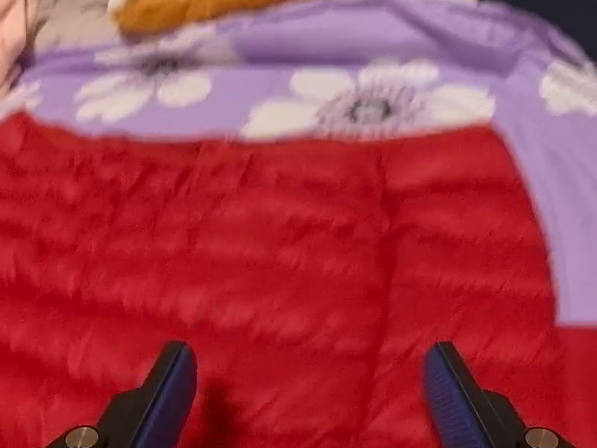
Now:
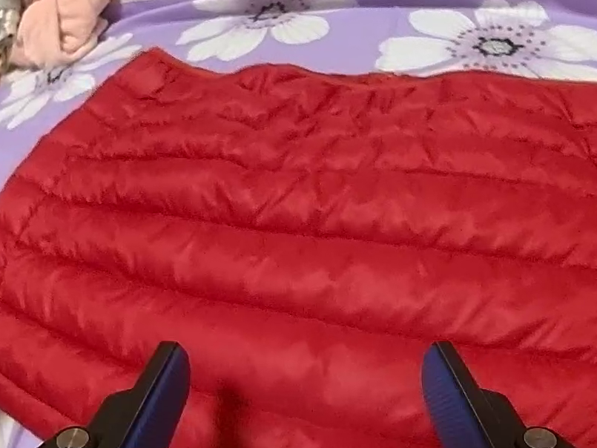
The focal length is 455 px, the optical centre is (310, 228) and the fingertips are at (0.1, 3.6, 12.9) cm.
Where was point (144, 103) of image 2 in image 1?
[5, 165]
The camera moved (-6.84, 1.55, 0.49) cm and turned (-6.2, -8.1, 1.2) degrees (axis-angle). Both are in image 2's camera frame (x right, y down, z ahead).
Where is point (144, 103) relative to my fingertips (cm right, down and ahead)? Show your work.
Same point in image 1: (5, 165)
Lens distortion: too large to triangulate
Depth ≈ 28.9 cm
Right of the camera ≈ -11.4 cm
Down from the camera ≈ -8.6 cm
From the fingertips = (right, down, depth) - fingertips = (-11.4, -8.6, 28.9) - (0.1, 3.6, 12.9) = (-11.5, -12.2, 16.0) cm
Between the fingers? no
